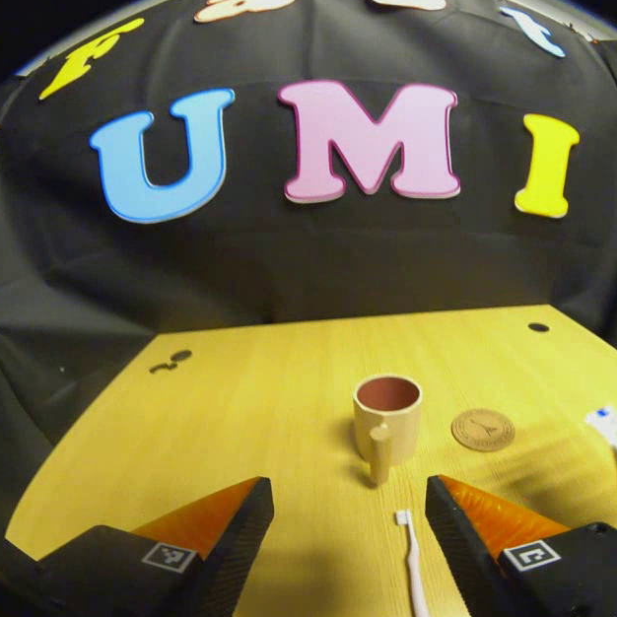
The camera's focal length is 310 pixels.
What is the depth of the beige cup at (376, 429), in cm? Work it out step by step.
Actual size ≈ 7.2 cm
Edges: (354, 429), (418, 429)
Apparent size = 418 − 354 = 64 px
Distance from the camera = focal length × actual size ÷ apparent size = 310 × 7.2 ÷ 64 = 34.9 cm
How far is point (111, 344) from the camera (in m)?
0.650
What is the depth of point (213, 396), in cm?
49.7
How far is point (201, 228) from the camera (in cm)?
56.8
